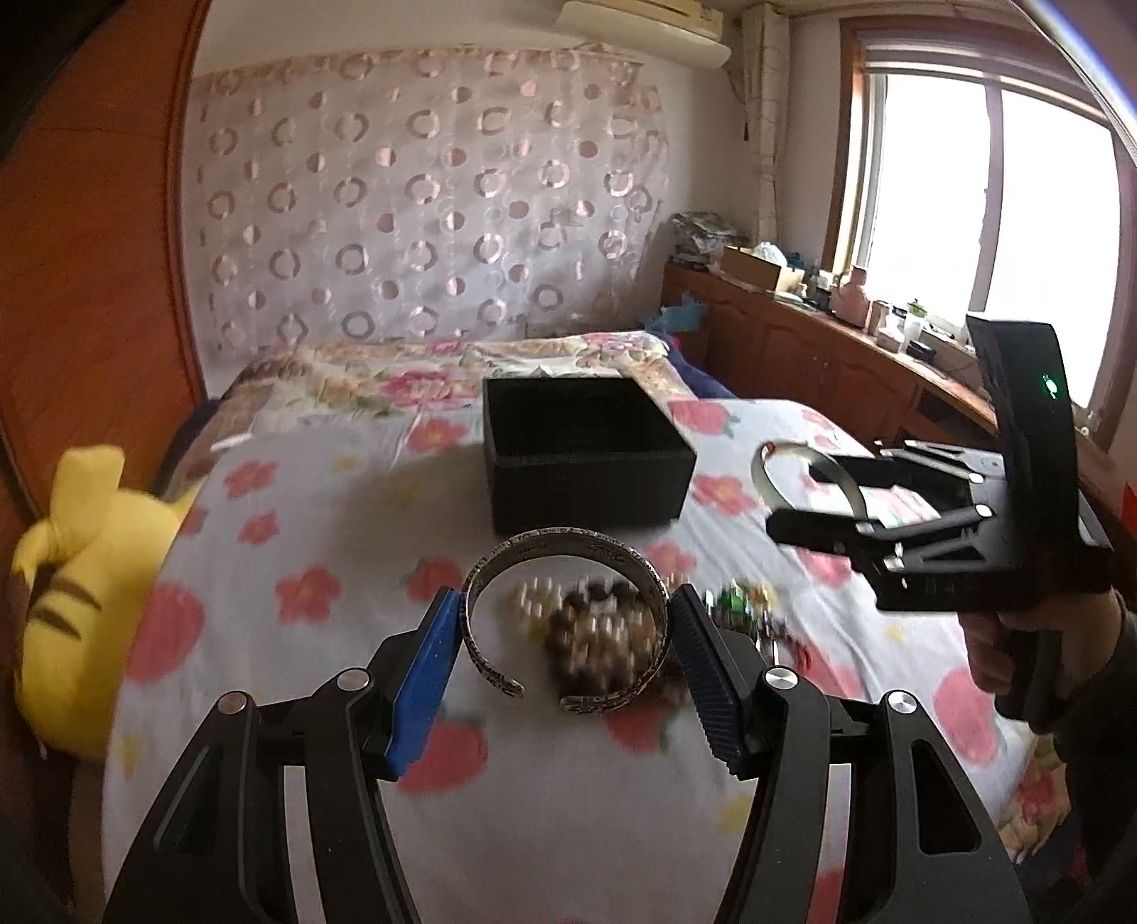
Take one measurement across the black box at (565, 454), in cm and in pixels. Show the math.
Actual size ≈ 12.7 cm
Edge pixels: (486, 457), (694, 450)
Apparent size = sqrt((694 - 486)^2 + (457 - 450)^2) = 208 px
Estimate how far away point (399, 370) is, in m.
1.150
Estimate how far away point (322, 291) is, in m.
1.628
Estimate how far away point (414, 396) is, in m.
1.024
